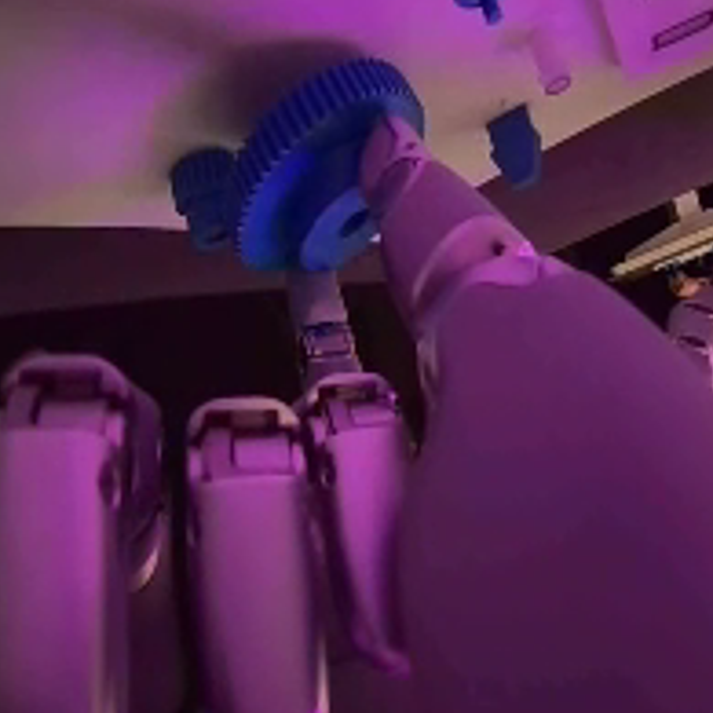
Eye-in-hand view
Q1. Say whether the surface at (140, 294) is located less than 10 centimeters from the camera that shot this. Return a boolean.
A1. False

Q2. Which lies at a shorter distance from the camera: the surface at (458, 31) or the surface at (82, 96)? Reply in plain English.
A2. Between the surface at (458, 31) and the surface at (82, 96), the one closer to the camera is the surface at (82, 96).

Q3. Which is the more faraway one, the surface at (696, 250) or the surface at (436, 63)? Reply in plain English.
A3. Of the surface at (696, 250) and the surface at (436, 63), the camera is farther from the surface at (696, 250).

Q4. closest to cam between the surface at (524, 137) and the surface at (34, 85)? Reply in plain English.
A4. Looking at the surface at (524, 137) and the surface at (34, 85), what sits nearer the lens is the surface at (34, 85).

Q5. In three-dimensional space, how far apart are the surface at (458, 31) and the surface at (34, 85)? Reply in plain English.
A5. The surface at (458, 31) and the surface at (34, 85) sit about 11.0 centimeters from each other.

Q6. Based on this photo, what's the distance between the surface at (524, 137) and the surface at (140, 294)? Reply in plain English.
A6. The surface at (140, 294) lies at a distance from the surface at (524, 137) of about 20.5 centimeters.

